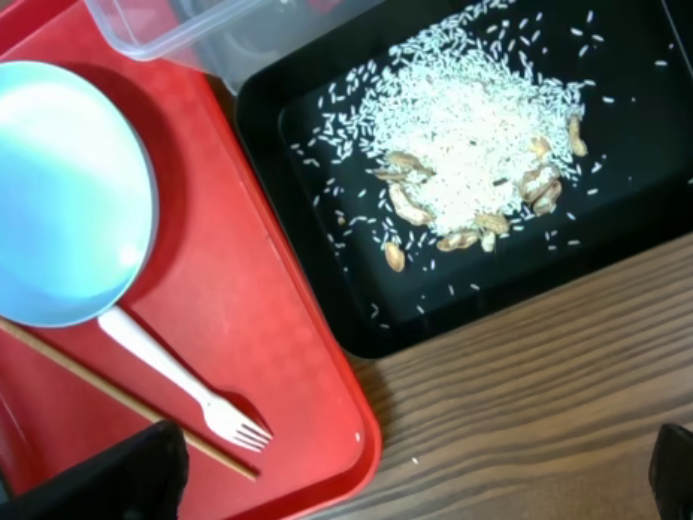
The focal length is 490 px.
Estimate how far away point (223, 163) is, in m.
0.334
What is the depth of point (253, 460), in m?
0.360
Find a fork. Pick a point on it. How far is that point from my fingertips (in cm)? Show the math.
Where the fingertips would meet: pixel (416, 445), depth ≈ 9.5 cm
Fork: pixel (229, 423), depth ≈ 35.3 cm
Forward = object depth − fingertip depth = 35.3 − 9.5 = 25.8 cm
Right of the fingertips ≈ -13.8 cm
Down from the fingertips ≈ 7.9 cm
Distance = √(forward² + right² + down²) = √(25.8² + (-13.8)² + 7.9²) = 30.3 cm
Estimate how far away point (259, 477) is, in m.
0.361
